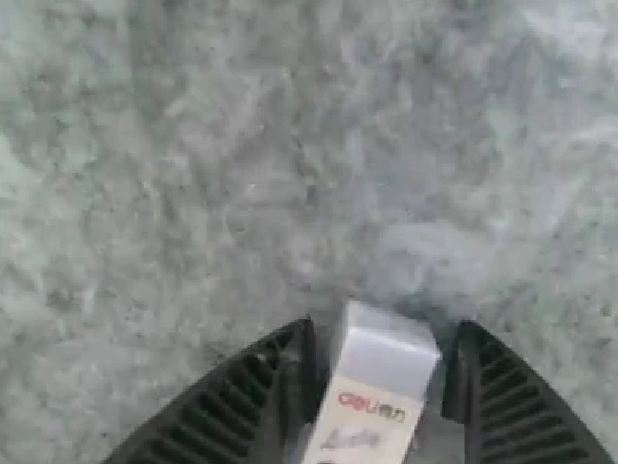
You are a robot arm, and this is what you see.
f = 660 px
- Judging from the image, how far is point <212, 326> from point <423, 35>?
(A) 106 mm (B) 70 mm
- B
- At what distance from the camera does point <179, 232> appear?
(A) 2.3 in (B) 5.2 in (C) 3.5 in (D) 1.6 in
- B
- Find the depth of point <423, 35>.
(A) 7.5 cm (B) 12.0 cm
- B
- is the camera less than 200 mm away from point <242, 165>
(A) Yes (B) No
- A
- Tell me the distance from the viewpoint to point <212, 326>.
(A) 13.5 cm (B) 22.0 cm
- A
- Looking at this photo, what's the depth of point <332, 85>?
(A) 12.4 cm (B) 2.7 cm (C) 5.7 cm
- A
